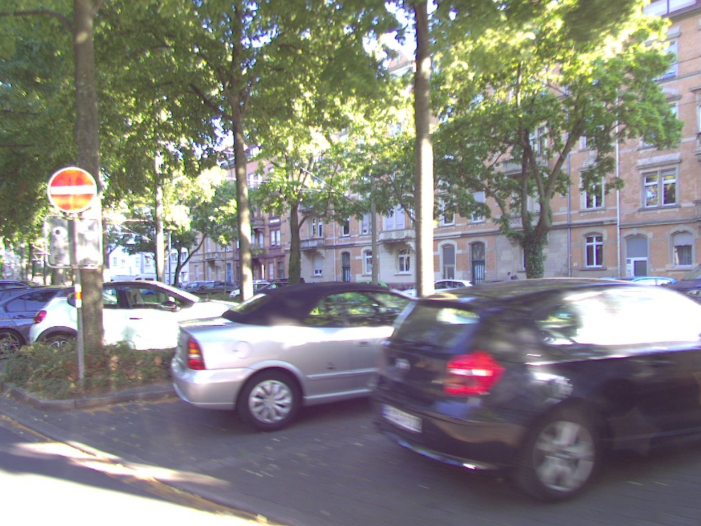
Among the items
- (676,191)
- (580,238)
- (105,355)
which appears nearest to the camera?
(105,355)

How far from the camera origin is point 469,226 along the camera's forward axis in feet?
143

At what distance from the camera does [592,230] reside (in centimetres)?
3601

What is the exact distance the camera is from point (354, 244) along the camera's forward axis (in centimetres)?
5399

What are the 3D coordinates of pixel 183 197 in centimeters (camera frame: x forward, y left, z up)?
(4950, 1433, 551)

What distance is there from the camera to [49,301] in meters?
10.1

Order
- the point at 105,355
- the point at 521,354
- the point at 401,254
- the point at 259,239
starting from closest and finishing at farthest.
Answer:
the point at 521,354
the point at 105,355
the point at 401,254
the point at 259,239

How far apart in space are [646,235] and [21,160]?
3217cm

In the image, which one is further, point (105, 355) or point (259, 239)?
point (259, 239)

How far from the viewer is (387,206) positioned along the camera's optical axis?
3310 cm

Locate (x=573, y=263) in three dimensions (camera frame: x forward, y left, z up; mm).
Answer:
(36917, -14544, -56)

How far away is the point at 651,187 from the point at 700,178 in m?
2.99

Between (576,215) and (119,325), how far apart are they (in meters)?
33.0

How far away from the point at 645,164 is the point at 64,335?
33.3m

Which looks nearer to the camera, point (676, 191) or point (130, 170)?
point (130, 170)

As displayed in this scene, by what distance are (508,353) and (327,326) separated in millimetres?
1811

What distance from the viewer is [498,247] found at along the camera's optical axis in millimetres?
41366

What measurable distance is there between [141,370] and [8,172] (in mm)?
17743

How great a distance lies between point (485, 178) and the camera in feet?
81.1

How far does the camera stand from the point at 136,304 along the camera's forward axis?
11.4 metres

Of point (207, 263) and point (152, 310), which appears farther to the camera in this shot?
point (207, 263)

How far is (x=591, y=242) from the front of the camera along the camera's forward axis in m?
39.5

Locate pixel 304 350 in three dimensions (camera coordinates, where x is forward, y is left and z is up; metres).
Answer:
(5.60, 0.45, -0.84)
